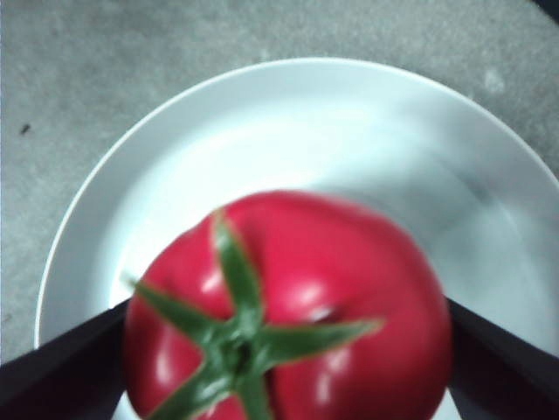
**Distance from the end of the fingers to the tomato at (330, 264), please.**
Right now, the tomato at (330, 264) is 52 millimeters from the gripper tips.

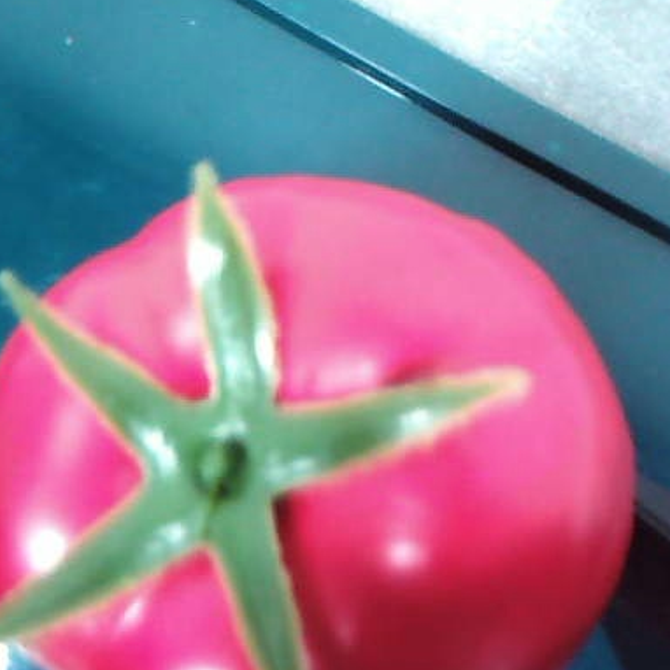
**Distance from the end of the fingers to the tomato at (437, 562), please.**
Right now, the tomato at (437, 562) is 56 millimeters from the gripper tips.

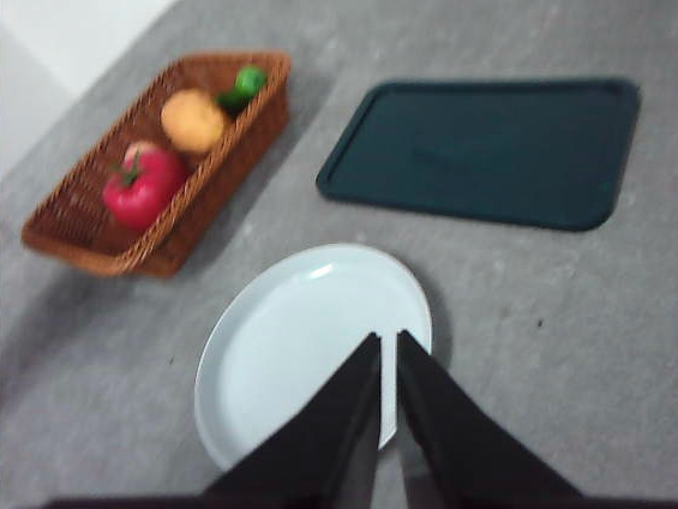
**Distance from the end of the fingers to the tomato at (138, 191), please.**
Right now, the tomato at (138, 191) is 441 millimeters from the gripper tips.

